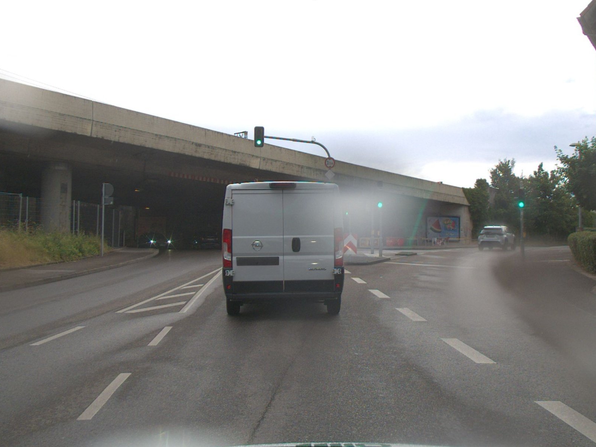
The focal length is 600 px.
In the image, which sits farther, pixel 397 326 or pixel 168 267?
pixel 168 267

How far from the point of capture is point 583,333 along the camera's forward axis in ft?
26.4

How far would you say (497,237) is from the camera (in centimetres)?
3746

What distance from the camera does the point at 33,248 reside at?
2178 cm

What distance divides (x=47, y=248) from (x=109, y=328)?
1484 cm

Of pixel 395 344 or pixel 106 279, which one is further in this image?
pixel 106 279

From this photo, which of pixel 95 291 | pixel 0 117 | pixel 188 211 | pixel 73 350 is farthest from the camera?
pixel 188 211

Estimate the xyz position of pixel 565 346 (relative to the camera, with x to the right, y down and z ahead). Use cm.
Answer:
(354, 155, 790)

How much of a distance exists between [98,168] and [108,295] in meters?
23.8

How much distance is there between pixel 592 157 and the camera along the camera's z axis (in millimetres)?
29060

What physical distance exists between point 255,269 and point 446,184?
56480 millimetres

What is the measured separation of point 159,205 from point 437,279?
50.0 metres

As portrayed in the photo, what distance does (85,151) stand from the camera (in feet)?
109

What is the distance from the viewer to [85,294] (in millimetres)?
13924

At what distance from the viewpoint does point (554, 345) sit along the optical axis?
8048 millimetres

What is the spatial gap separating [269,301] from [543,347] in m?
4.58

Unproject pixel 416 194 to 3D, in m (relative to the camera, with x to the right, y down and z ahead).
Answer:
(11.49, -2.72, 58.12)

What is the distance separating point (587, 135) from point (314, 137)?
45.1 feet

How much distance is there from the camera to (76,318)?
10270 millimetres

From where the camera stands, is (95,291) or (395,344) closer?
(395,344)

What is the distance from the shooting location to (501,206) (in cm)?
7518

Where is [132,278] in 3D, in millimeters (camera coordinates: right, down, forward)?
(-4857, 1547, 17832)

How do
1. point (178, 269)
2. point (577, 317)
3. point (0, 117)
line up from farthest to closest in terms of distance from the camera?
point (0, 117)
point (178, 269)
point (577, 317)
